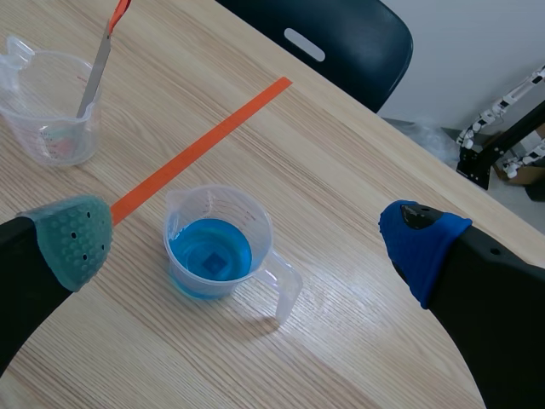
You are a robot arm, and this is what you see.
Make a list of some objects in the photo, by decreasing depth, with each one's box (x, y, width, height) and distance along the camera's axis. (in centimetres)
1. cardboard box: [493, 164, 52, 22]; 177.9 cm
2. clear plastic bag: [392, 122, 67, 46]; 172.5 cm
3. dark blue chair: [216, 0, 197, 112]; 64.6 cm
4. clear plastic measuring cup: [0, 36, 100, 129]; 36.2 cm
5. orange tape strip: [111, 78, 181, 148]; 35.8 cm
6. clear plastic measuring cup: [164, 185, 138, 139]; 32.0 cm
7. scissors with orange handle: [77, 0, 54, 118]; 29.4 cm

